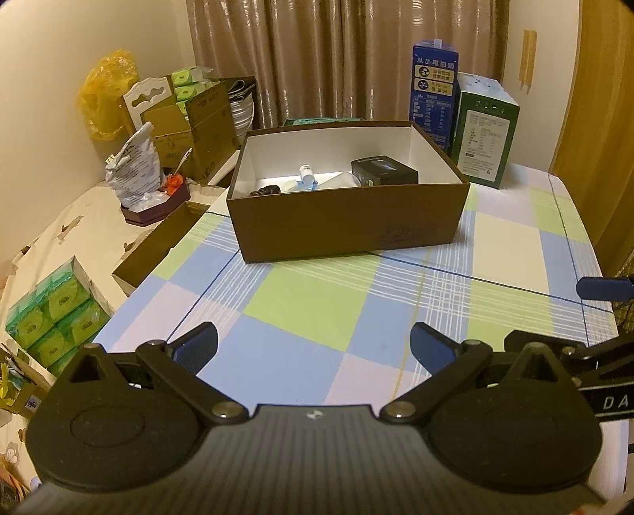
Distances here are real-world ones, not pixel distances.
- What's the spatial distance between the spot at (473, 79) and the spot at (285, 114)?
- 1.301 meters
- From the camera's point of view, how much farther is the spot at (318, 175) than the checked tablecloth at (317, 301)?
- 0.218 meters
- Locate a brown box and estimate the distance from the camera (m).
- (349, 222), 0.404 meters
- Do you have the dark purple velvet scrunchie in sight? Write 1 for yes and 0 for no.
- 0
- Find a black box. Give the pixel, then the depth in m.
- (384, 171), 0.493 meters
